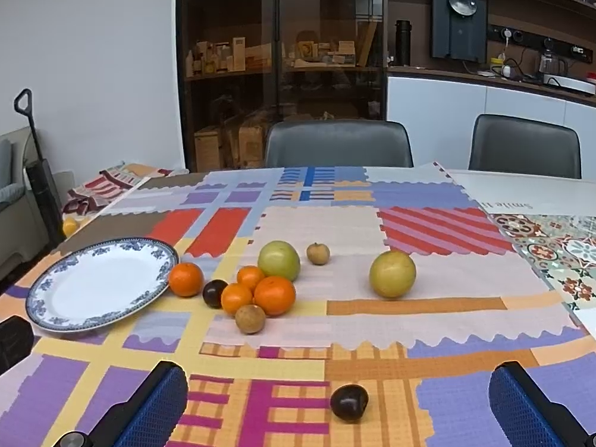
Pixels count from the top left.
From the camera's view, which way should the yellow-green fruit seen at column 393, row 275 be slid if it is meant to get closer to the green apple seen at column 278, row 260 sideways: right or left?
Left

With a depth crop keeping only points farther than some threshold, which of the yellow-green fruit seen at column 393, row 275 or the dark plum seen at column 350, row 403 could be kept while the other is removed?
The yellow-green fruit

A person facing toward the camera: which side of the green apple seen at column 278, row 260 is the yellow-green fruit seen at column 393, row 275 on for them, left or right?
Left

